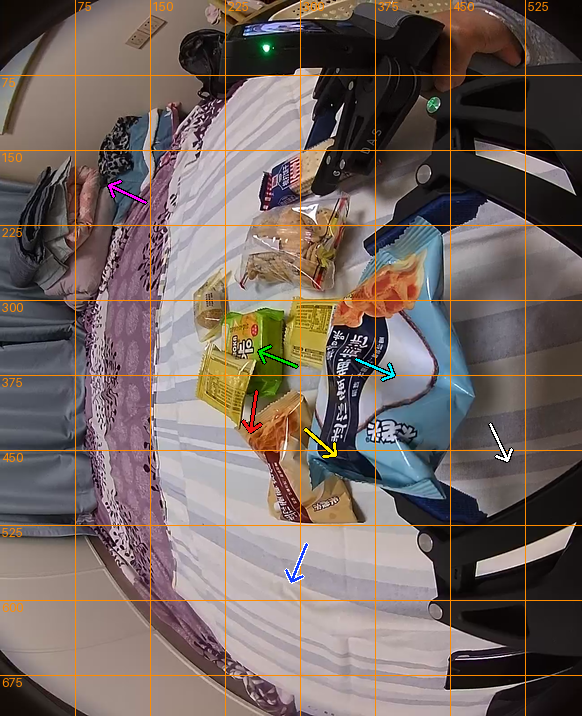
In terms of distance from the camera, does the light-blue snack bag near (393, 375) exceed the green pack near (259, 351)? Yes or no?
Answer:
No
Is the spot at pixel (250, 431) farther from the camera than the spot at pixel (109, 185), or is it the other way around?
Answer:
The spot at pixel (109, 185)
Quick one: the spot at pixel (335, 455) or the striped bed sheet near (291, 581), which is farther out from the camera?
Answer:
The striped bed sheet near (291, 581)
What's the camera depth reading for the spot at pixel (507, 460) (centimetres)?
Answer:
11.6 centimeters
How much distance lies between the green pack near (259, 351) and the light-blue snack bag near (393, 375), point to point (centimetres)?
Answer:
13.7 centimeters
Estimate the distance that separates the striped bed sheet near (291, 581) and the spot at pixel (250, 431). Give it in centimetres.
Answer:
16.0 centimeters
